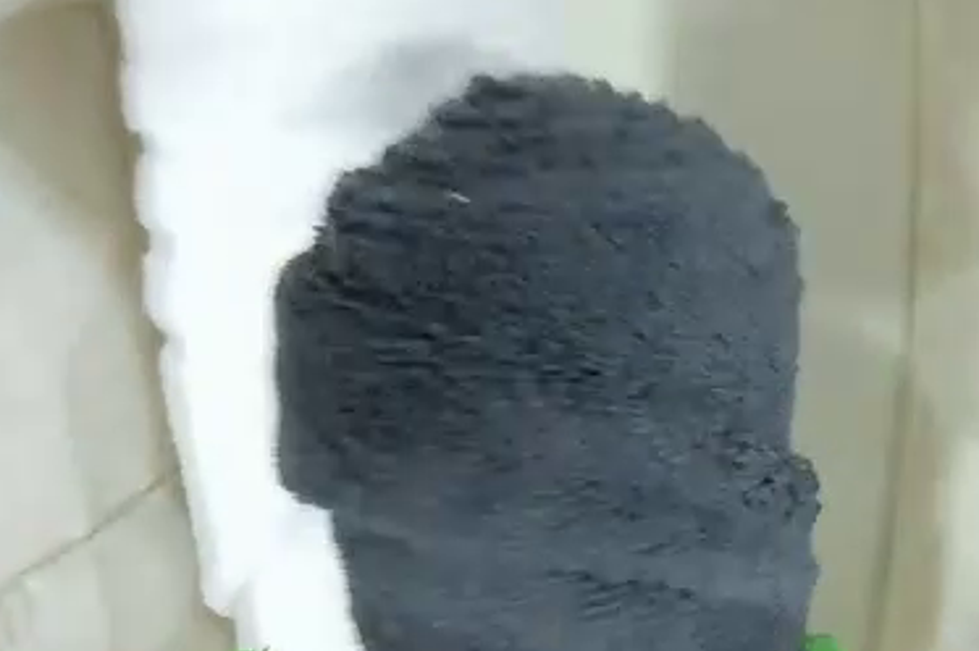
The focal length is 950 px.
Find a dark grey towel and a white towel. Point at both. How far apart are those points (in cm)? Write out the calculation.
Dark grey towel: at (560, 557), depth ≈ 10.4 cm
White towel: at (271, 111), depth ≈ 14.5 cm
Gap across the image ≈ 7.8 cm
Depth gap = 14.5 − 10.4 = 4.1 cm
Distance = √(gap across the image² + depth gap²) = √(7.8² + 4.1²) = 8.8 cm
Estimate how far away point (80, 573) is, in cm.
19.2
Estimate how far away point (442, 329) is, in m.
0.100
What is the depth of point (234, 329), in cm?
16.1
